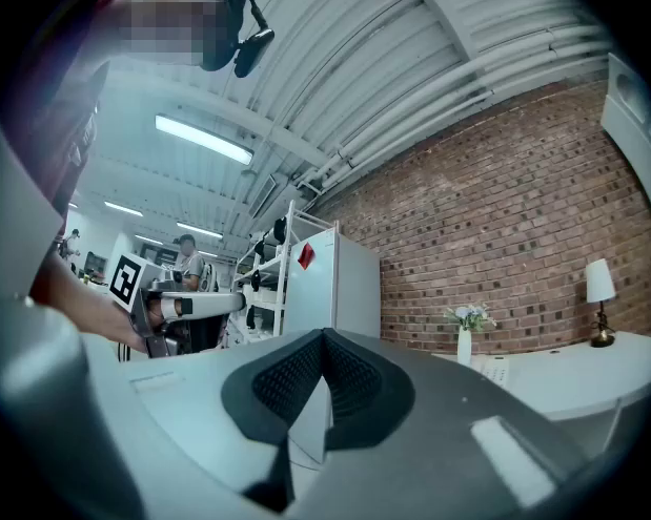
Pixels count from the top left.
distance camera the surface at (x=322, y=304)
0.86 m
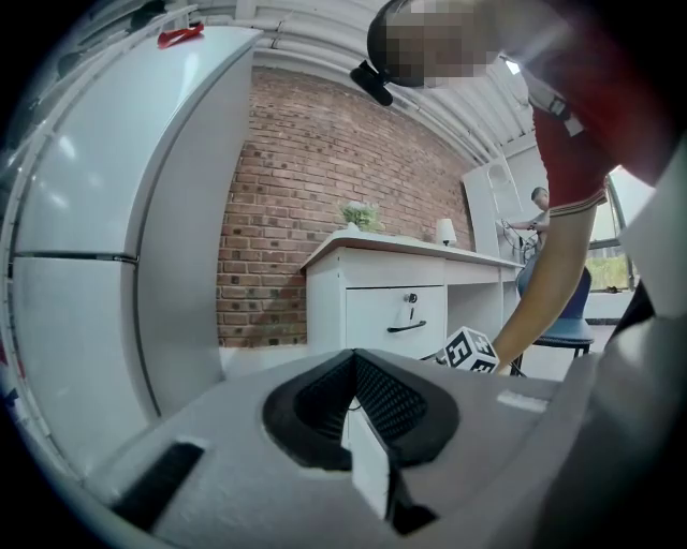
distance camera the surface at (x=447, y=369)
0.07 m
